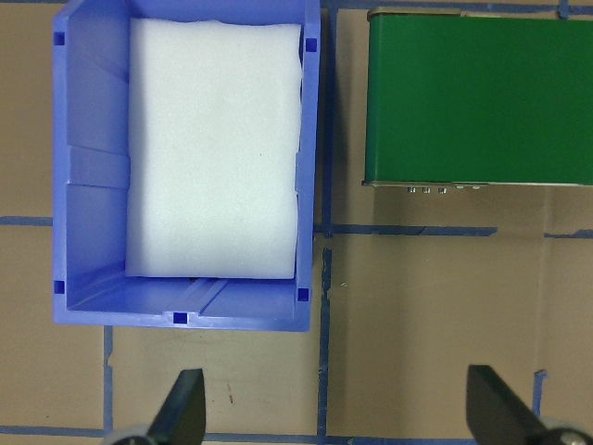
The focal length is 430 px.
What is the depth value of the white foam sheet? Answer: The camera is 42.7 cm from the white foam sheet.
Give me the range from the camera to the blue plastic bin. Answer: I'd say 35.6 cm.
